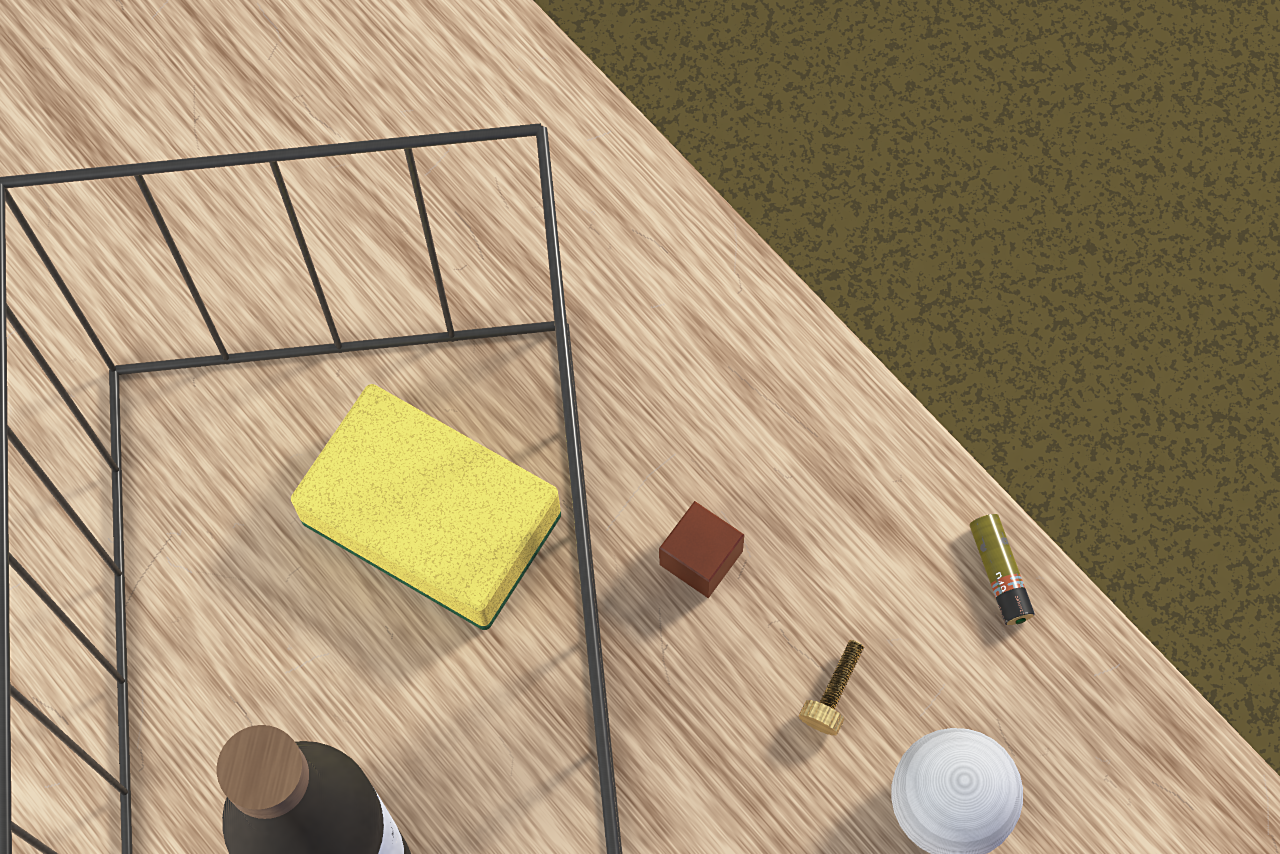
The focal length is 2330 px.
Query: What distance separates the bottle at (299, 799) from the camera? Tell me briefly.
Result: Roughly 0.827 m from the viewpoint.
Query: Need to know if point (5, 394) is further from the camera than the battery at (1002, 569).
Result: No.
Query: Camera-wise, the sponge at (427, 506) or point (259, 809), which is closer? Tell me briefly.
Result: Closer: point (259, 809)
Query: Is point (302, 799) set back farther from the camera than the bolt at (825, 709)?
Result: No.
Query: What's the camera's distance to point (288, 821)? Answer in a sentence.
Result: I'd say 0.840 m.
